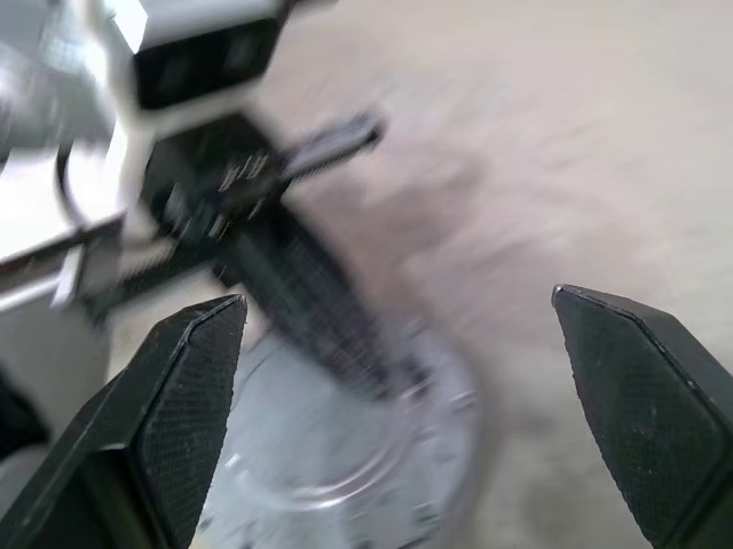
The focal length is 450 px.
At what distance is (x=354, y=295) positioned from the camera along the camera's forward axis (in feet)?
0.498

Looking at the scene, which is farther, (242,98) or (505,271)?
(505,271)

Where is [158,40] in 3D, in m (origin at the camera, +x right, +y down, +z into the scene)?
(-0.049, -0.057, 0.109)

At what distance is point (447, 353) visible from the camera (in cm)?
18.2

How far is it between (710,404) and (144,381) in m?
0.077

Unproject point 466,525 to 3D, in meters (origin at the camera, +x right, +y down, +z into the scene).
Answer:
(0.033, 0.078, 0.143)

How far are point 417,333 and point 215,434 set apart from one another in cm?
11.8

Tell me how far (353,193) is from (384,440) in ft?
0.580

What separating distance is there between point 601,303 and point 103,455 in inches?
3.27

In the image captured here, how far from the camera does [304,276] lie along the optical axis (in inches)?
5.76

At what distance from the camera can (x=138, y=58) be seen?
10.9cm

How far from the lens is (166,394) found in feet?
0.207

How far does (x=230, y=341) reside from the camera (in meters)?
0.092

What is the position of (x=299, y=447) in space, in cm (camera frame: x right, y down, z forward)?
(-2.1, 5.9, 15.8)

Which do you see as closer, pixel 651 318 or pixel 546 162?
pixel 651 318

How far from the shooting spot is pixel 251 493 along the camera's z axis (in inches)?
6.18

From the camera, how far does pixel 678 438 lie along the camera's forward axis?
6.3 cm

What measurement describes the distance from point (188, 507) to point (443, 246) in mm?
192

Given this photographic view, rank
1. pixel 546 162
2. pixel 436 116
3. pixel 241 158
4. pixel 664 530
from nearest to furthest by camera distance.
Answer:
pixel 664 530 → pixel 241 158 → pixel 546 162 → pixel 436 116

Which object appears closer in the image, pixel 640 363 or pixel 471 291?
pixel 640 363

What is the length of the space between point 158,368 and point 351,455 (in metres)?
0.101

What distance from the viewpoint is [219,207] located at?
134 millimetres

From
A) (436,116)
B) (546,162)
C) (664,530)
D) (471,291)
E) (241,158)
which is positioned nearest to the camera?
(664,530)
